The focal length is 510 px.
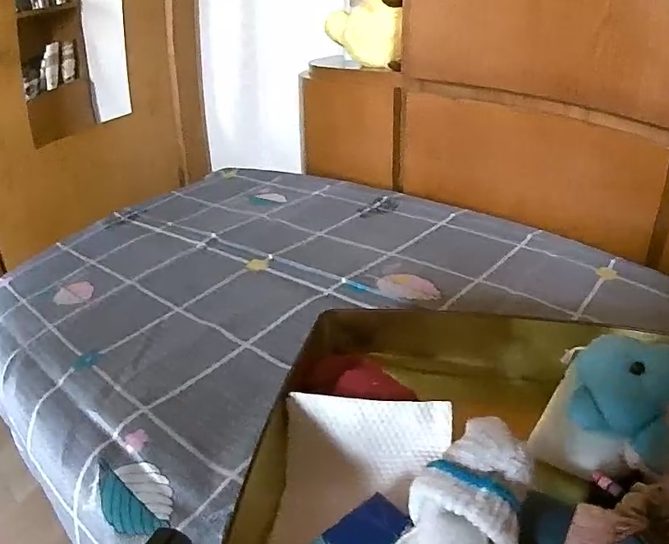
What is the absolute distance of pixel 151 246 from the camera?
0.628 metres

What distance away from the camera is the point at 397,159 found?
0.757 meters

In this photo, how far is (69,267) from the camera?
0.603 meters

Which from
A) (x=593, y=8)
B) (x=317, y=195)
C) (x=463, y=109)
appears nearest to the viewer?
(x=593, y=8)

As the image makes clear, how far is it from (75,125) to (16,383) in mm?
2318

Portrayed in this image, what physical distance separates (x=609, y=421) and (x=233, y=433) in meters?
0.238

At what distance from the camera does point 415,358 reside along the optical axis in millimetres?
367

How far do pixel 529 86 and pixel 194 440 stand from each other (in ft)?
1.776

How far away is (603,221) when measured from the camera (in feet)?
1.840

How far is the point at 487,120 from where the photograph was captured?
0.628 metres

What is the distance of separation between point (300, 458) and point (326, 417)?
0.030 meters

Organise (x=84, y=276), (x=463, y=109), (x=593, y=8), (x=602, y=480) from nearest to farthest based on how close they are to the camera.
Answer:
(x=602, y=480) → (x=593, y=8) → (x=84, y=276) → (x=463, y=109)

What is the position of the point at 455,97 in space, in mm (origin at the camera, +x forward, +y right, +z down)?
(650, 156, -245)

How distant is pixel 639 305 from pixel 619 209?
0.519 feet

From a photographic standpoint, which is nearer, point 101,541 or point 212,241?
point 101,541

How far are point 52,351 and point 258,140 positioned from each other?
1426mm

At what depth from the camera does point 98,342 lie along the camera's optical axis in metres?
0.440

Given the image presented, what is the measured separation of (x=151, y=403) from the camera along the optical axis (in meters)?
0.355

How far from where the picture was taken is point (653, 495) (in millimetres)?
185

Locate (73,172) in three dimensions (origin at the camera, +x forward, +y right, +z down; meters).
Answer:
(1.554, -0.894, -0.381)

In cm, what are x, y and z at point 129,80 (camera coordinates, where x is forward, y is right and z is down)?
(163.4, -74.4, -71.7)

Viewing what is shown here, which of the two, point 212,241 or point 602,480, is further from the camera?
point 212,241

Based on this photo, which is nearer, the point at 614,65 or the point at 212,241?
the point at 614,65
